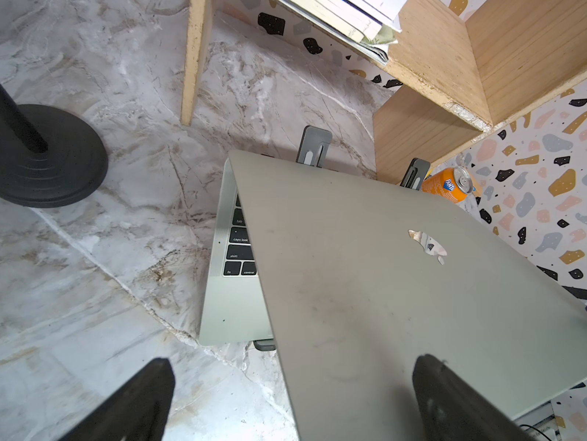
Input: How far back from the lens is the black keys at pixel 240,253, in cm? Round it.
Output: 26 cm.
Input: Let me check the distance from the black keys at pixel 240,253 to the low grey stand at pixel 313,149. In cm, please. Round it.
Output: 12 cm.
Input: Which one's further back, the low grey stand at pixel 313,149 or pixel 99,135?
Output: Pixel 99,135.
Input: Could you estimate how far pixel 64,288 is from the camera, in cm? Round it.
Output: 26 cm.
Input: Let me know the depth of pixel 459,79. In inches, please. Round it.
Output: 13 in.
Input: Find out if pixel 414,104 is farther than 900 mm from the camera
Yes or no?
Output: No.
